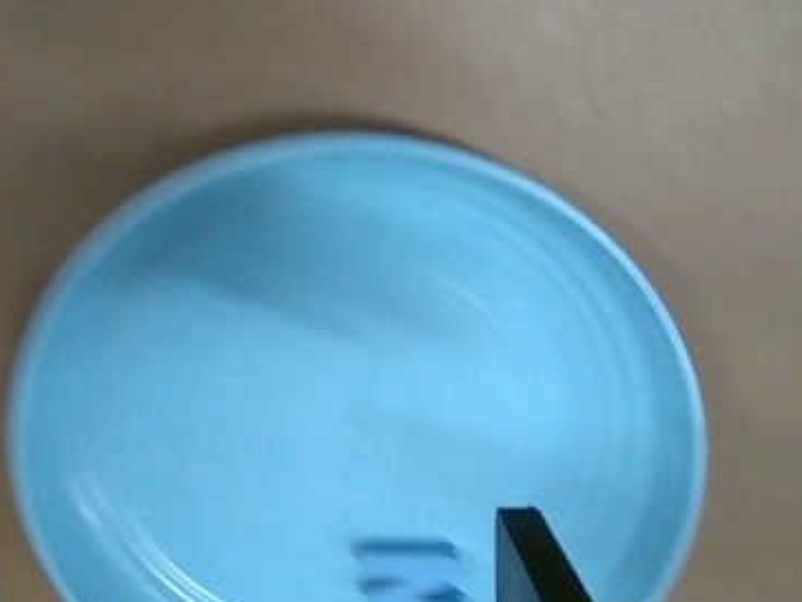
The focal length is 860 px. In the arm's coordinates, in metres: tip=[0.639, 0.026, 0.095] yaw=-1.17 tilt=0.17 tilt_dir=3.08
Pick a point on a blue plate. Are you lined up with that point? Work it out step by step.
Blue plate: pixel (320, 317)
Going straight down, the gripper lands at: (285, 327)
Error right in the picture ≈ 0.010 m
Error up in the picture ≈ 0.003 m
Picture right, in the arm's axes = (cos(yaw), sin(yaw)) = (cos(-1.17), sin(-1.17)) = (0.390, -0.921)
Picture up, in the arm's axes = (-sin(yaw), cos(yaw)) = (0.921, 0.390)
Move = error right * picture right + error up * picture up = 0.010 * (0.390, -0.921) + 0.003 * (0.921, 0.390) = (0.007, -0.008) m
Goal = tip + move = (0.639, 0.026) + (0.007, -0.008) = (0.646, 0.018) m
Distance to move = sqrt(0.007^2 + (-0.008)^2) = 0.011 m
Lined up (within 0.02 m)? 0.011 < 0.02, so yes
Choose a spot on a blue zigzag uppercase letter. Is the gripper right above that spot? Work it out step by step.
Blue zigzag uppercase letter: pixel (404, 585)
Going straight down, the gripper lands at: (285, 327)
Error right in the picture ≈ 0.036 m
Error up in the picture ≈ -0.086 m
Picture right, in the arm's axes = (cos(yaw), sin(yaw)) = (cos(-1.17), sin(-1.17)) = (0.390, -0.921)
Picture up, in the arm's axes = (-sin(yaw), cos(yaw)) = (0.921, 0.390)
Move = error right * picture right + error up * picture up = 0.036 * (0.390, -0.921) + (-0.086) * (0.921, 0.390) = (-0.065, -0.067) m
Goal = tip + move = (0.639, 0.026) + (-0.065, -0.067) = (0.574, -0.041) m
Distance to move = sqrt((-0.065)^2 + (-0.067)^2) = 0.093 m
Lined up (within 0.02 m)? 0.093 >= 0.02, so no
